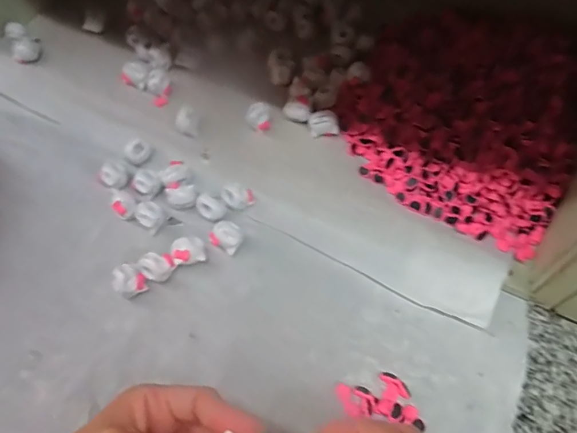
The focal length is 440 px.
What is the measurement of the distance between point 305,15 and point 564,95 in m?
0.27

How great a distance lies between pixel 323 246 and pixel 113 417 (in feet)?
0.65

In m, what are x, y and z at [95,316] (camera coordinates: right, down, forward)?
(-0.147, 0.076, 0.332)

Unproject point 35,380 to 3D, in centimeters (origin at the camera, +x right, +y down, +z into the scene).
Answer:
(-17.8, 11.5, 30.6)

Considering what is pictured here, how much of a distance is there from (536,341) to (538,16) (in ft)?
1.09

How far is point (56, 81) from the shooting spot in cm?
44.5

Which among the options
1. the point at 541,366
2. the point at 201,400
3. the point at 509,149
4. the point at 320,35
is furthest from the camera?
the point at 320,35

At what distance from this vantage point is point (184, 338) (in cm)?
32.1

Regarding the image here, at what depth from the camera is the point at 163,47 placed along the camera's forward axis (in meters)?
0.44

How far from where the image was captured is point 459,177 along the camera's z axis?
0.36 m

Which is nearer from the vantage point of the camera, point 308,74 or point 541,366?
point 541,366

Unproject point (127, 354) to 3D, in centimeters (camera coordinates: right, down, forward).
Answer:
(-11.6, 9.9, 31.5)

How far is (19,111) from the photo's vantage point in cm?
43.0

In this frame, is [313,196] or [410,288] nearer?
[410,288]

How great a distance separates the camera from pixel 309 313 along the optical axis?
33.4 centimetres

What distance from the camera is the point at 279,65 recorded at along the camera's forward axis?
420 millimetres

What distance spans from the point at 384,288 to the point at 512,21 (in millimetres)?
315

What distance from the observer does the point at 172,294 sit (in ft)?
1.12

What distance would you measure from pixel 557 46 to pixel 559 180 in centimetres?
15.4

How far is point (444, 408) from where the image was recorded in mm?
302

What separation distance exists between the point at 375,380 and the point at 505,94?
0.908 feet

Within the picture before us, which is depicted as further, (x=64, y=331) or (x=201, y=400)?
(x=64, y=331)

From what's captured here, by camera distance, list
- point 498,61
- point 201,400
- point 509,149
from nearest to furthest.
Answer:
1. point 201,400
2. point 509,149
3. point 498,61
